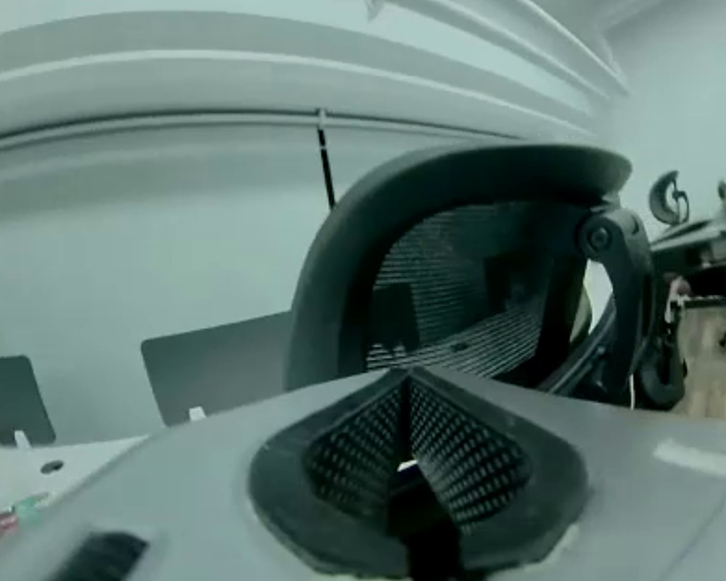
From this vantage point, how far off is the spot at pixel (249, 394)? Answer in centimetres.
I'd estimate 74.3 cm.
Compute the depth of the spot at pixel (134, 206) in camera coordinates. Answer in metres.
The spot at pixel (134, 206) sits about 0.809 m away.
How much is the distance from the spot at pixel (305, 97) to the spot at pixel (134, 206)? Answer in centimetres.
Straight line: 77.5 cm.
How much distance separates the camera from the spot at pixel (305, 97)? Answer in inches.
Roughly 38.6 in from the viewpoint.
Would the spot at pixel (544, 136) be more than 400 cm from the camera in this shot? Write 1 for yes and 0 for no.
0
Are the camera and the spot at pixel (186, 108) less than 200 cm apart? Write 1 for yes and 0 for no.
1
